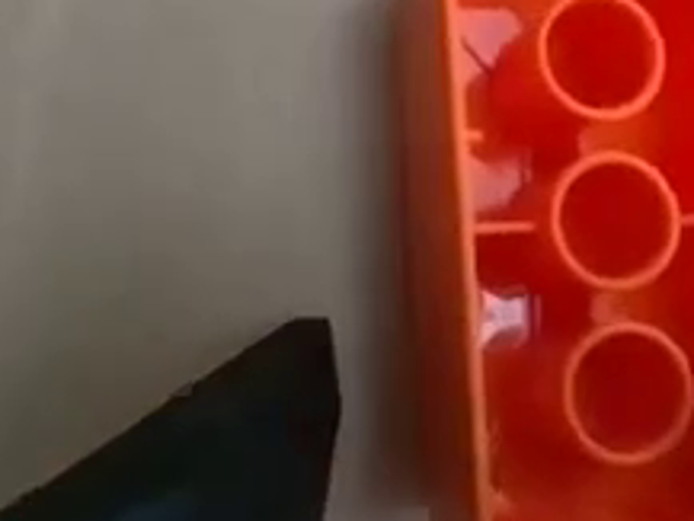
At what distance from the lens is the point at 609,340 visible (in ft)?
0.31

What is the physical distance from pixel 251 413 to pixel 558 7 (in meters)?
0.04

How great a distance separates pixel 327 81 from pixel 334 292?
23 mm

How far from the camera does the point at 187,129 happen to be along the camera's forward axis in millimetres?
110

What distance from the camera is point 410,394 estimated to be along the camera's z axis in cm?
11.2

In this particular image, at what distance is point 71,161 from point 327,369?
3.4cm

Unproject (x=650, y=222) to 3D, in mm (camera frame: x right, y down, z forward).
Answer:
(28, -4, 94)

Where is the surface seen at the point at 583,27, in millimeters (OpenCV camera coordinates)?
(23, -23, 98)

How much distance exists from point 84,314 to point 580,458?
51 millimetres

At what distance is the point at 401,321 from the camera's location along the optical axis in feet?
0.37

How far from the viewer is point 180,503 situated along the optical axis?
0.223ft

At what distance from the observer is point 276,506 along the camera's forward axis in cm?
8.5

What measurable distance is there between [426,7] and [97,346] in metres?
0.05

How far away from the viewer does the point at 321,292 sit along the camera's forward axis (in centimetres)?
11.1

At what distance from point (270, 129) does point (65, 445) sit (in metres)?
0.04

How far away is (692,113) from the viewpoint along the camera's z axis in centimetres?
10.0

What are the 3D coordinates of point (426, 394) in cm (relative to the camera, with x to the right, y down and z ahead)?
(0.8, 1.4, 10.6)

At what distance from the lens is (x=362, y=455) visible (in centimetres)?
11.0
